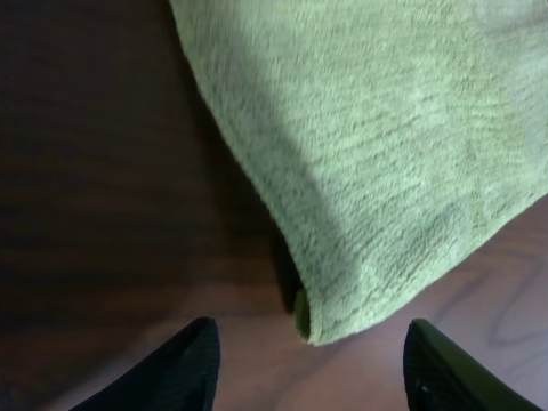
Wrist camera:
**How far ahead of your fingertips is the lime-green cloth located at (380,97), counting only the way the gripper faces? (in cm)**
8.8 cm

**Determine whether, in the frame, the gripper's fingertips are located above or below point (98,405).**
above

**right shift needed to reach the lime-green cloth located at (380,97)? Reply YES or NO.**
YES

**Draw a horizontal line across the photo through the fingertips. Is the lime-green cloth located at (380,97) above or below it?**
above

